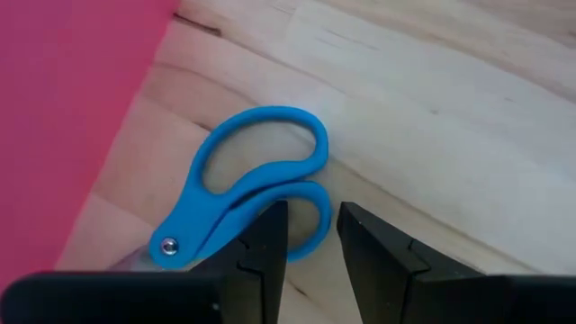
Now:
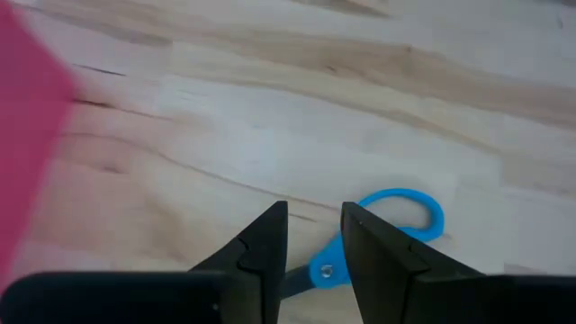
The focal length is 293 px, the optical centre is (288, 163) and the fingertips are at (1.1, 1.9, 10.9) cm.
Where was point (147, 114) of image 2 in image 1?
[267, 56]
